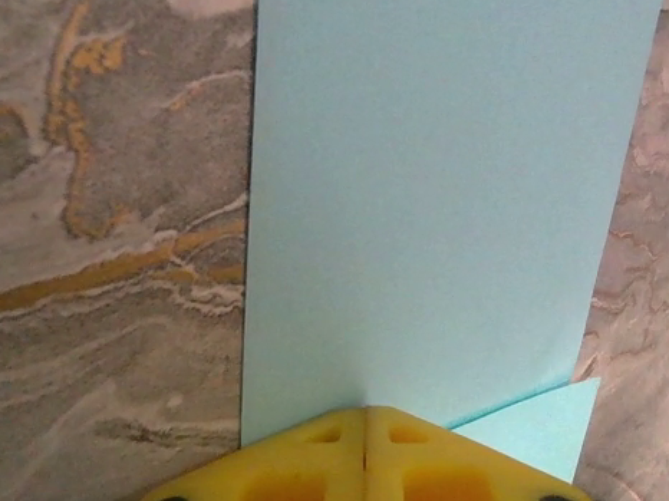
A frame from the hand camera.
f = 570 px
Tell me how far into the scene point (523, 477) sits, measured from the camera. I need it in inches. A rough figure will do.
approximately 3 inches
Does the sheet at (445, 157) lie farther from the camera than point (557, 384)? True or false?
false
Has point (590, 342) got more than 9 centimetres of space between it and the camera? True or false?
true
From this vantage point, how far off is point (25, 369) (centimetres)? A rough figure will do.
approximately 6 centimetres
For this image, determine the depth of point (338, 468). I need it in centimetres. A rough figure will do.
approximately 7 centimetres
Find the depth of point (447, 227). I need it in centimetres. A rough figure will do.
approximately 9 centimetres
